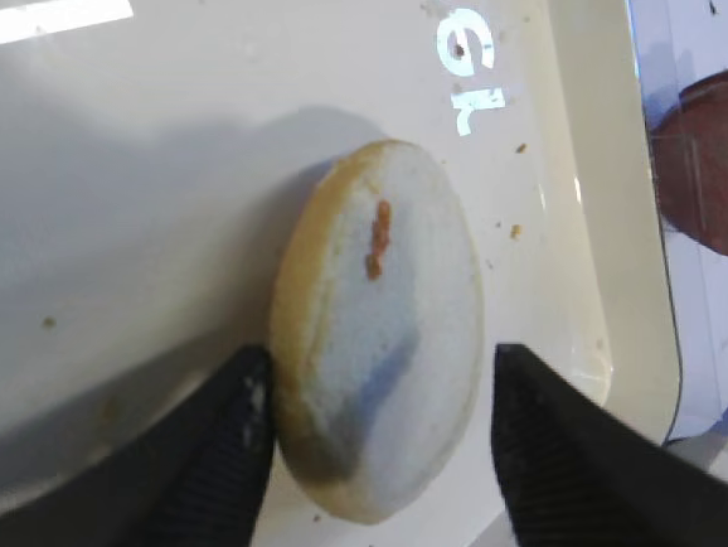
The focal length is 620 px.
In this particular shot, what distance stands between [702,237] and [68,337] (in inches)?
8.44

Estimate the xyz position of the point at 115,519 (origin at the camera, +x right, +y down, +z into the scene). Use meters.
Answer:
(-0.025, 0.025, 0.065)

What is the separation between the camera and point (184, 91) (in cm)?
13.4

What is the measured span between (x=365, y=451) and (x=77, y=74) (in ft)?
0.31

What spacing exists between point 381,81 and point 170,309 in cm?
8.1

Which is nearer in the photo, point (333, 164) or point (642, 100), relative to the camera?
point (333, 164)

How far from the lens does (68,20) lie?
11.9cm

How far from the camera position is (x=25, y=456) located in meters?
0.12

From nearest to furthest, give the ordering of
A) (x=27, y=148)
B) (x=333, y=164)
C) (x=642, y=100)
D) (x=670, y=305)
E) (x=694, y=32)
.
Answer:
(x=27, y=148), (x=333, y=164), (x=642, y=100), (x=670, y=305), (x=694, y=32)

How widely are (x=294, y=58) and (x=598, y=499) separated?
118 mm

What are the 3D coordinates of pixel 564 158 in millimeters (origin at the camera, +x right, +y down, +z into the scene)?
(72, -41, 219)

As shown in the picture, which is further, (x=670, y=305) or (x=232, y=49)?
(x=670, y=305)

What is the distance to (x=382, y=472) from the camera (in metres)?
0.13

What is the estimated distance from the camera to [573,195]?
8.85 inches

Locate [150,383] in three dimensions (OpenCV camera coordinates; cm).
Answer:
(-4.7, 2.4, 13.8)

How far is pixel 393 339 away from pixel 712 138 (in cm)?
15.2

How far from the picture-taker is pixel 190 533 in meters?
0.07

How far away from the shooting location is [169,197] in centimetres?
13.5

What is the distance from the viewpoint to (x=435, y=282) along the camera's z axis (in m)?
0.14

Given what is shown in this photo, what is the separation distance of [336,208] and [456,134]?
0.08 meters

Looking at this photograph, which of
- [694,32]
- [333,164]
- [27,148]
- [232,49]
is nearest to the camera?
[27,148]

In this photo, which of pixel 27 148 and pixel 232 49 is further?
pixel 232 49

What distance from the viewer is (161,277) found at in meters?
0.14
